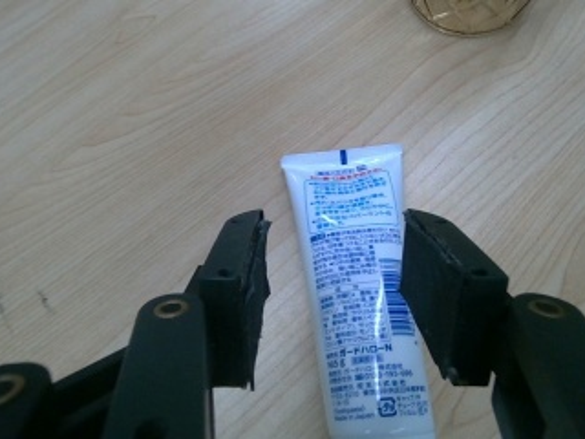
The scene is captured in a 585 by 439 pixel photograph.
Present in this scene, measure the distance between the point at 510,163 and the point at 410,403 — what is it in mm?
132

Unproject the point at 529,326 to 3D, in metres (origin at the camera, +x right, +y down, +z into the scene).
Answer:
(0.038, 0.017, 0.063)

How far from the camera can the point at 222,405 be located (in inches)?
7.07

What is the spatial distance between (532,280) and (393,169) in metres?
0.083

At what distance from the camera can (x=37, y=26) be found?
267 millimetres

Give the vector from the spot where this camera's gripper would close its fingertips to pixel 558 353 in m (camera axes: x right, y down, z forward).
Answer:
(0.029, 0.012, -0.056)

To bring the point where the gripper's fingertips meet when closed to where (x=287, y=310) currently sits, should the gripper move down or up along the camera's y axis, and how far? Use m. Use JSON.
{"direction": "down", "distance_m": 0.036}

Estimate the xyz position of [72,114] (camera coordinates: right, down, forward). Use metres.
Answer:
(-0.134, -0.064, 0.240)

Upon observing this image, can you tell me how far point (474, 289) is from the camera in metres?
0.071

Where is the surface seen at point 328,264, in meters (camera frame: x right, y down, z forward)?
(0.015, 0.019, 0.167)

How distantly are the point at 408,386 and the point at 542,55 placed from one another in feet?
0.644

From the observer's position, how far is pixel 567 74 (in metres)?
0.215

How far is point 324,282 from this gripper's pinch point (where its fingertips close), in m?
0.055

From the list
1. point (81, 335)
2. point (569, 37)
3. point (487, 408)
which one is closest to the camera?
point (487, 408)

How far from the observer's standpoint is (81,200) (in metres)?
0.221

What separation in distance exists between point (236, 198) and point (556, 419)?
6.99 inches

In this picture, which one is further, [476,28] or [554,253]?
[476,28]

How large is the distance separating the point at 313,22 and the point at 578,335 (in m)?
0.232

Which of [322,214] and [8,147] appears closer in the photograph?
[322,214]

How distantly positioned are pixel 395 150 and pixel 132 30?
188mm

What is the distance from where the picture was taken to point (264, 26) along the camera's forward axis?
24.7cm

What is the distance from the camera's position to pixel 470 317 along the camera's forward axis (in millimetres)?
73

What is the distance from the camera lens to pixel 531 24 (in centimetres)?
22.7

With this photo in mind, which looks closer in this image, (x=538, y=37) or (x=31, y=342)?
(x=31, y=342)

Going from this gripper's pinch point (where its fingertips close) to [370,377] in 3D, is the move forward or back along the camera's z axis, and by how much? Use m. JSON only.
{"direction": "forward", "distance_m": 0.032}

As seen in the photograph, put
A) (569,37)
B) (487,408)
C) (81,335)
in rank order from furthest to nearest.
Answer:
(569,37) → (81,335) → (487,408)

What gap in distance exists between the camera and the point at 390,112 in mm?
219
